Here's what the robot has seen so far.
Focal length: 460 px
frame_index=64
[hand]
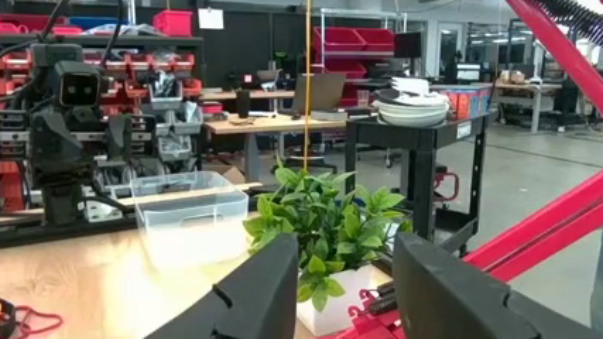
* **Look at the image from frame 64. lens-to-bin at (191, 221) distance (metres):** 0.58
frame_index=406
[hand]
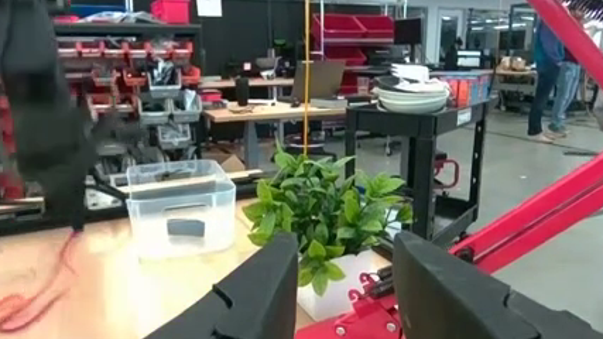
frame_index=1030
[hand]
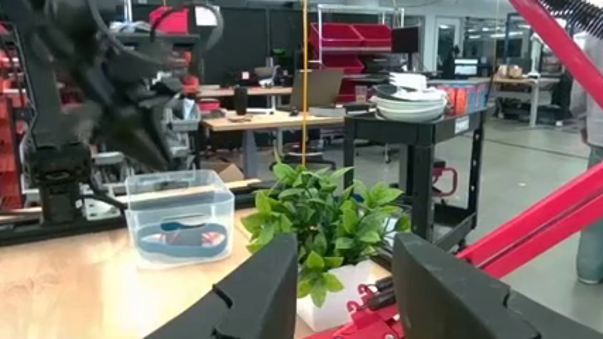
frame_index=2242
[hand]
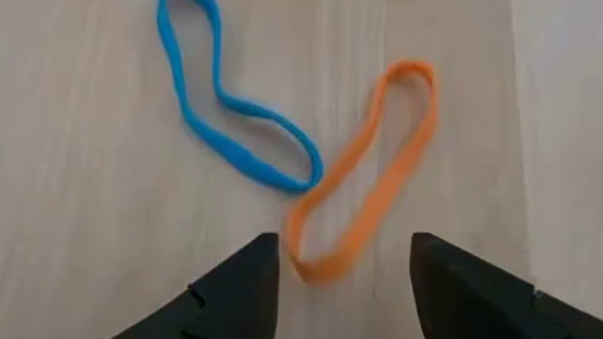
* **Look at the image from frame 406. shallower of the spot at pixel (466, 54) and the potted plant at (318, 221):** potted plant at (318, 221)
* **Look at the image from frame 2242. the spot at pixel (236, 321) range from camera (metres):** 0.07
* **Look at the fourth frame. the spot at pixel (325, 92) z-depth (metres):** 0.14
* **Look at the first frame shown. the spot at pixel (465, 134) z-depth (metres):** 2.15
